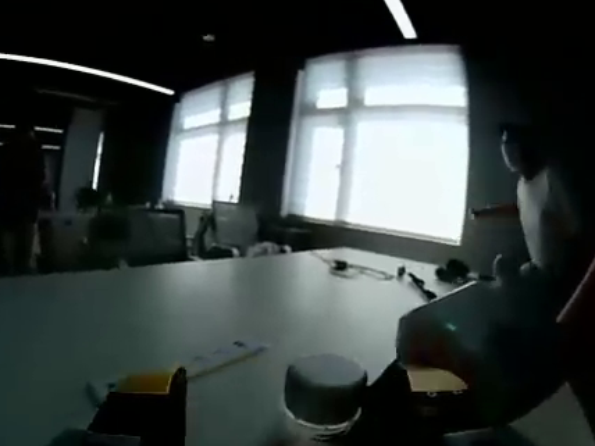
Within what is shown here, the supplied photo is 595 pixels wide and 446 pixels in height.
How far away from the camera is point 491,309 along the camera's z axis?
4.54 inches

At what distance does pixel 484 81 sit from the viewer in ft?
6.164

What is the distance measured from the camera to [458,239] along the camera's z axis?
82.35 inches

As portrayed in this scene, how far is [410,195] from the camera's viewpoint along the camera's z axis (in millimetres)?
2349

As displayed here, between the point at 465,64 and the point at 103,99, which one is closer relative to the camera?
the point at 465,64

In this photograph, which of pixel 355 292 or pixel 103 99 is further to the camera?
pixel 103 99

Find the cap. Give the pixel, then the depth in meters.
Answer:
(325, 389), 0.091 meters

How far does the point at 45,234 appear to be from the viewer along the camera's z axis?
1904 millimetres

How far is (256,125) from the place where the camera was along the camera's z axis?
128.42 inches

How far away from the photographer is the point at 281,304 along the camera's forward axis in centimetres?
70.1

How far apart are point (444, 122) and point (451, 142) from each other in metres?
0.179

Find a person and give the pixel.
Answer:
(537,216)

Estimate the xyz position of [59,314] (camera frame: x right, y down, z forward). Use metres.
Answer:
(-0.449, 0.164, 0.401)

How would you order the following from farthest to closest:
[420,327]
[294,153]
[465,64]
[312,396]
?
1. [294,153]
2. [465,64]
3. [420,327]
4. [312,396]

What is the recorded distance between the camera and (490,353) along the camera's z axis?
104 mm

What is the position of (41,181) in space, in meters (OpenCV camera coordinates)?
(-2.037, -0.389, 1.682)

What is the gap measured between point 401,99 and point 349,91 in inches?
20.99

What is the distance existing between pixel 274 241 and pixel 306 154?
99.3 centimetres

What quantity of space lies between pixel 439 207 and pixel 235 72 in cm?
300.8
